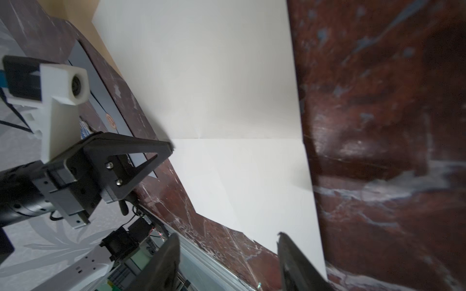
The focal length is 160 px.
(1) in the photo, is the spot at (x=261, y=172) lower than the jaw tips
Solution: no
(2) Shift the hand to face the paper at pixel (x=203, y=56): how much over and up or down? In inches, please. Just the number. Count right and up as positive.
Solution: -0.7, 3.5
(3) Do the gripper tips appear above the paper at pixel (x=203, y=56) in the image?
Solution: no
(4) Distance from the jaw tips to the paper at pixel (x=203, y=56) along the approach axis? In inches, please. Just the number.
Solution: 2.5
